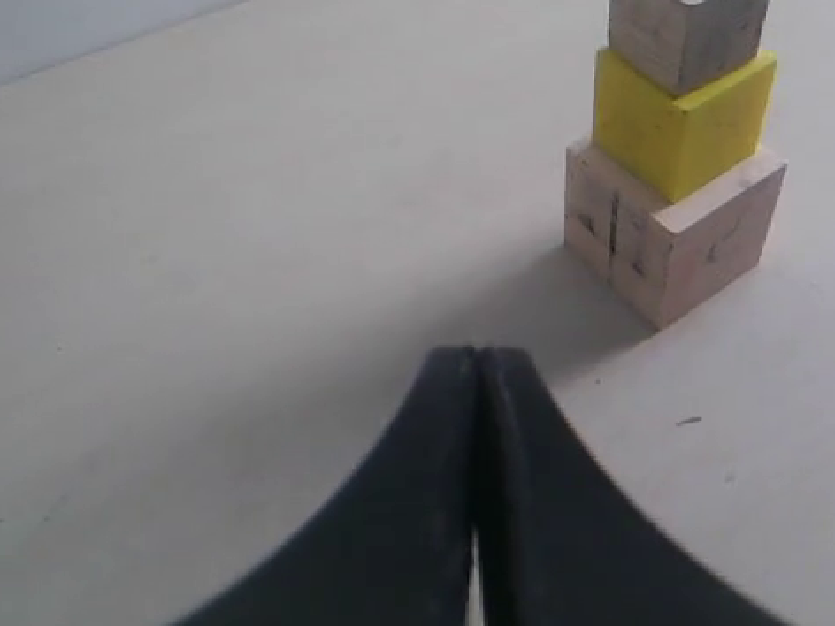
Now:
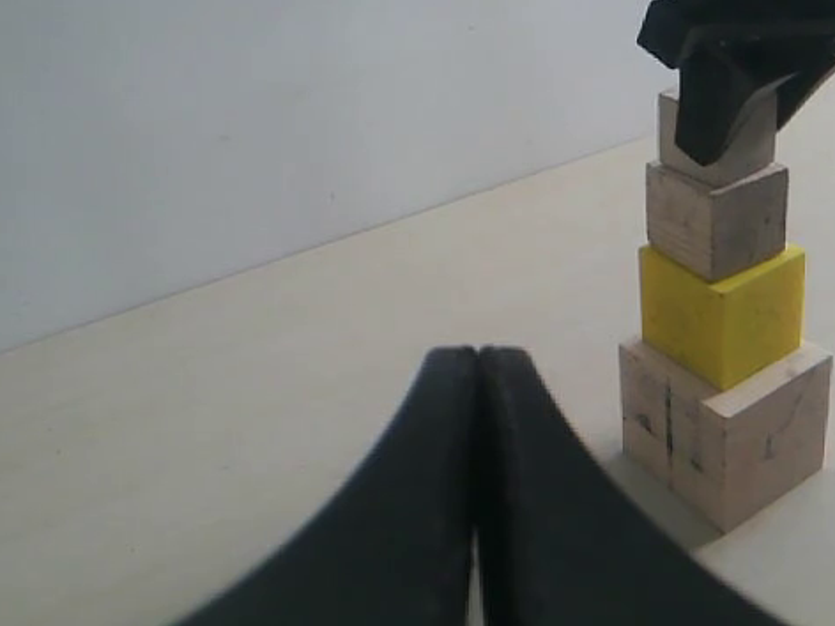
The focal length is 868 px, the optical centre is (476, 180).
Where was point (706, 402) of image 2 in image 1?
[656, 215]
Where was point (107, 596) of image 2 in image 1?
[32, 397]
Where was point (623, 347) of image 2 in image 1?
[571, 150]
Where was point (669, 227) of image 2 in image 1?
[635, 32]
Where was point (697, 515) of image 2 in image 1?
[634, 313]
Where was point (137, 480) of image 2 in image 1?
[52, 272]
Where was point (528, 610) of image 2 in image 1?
on the gripper
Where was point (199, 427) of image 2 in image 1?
[114, 214]
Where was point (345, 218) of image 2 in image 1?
out of view
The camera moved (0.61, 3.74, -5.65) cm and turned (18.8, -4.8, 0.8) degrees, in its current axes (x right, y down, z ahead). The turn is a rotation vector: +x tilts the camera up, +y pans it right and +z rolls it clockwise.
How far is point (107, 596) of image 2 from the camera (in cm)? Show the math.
Match in image 1: (32, 397)
Lens distortion: small
Corrected for the turn = (32, 397) rotated by (-18.8, 4.8, -0.8) degrees = (67, 729)
Disparity in y = 729 - 596 = 133 px
Pixels from centre = 729 - 180 = 549 px
Depth = (focal length × move down - pixels from centre × move ahead) / disparity = (868 × 3.74 - 549 × (-5.65)) / 133 = (3246.32 - (-3101.85)) / 133 = 6348.17 / 133 = 47.7 cm
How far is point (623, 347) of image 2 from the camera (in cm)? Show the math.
Match in image 1: (571, 150)
Lens distortion: small
Corrected for the turn = (571, 150) rotated by (-18.8, 4.8, -0.8) degrees = (654, 442)
Disparity in y = 442 - 347 = 95 px
Pixels from centre = 442 - 180 = 262 px
Depth = (focal length × move down - pixels from centre × move ahead) / disparity = (868 × 3.74 - 262 × (-5.65)) / 95 = (3246.32 - (-1480.3)) / 95 = 4726.62 / 95 = 49.8 cm
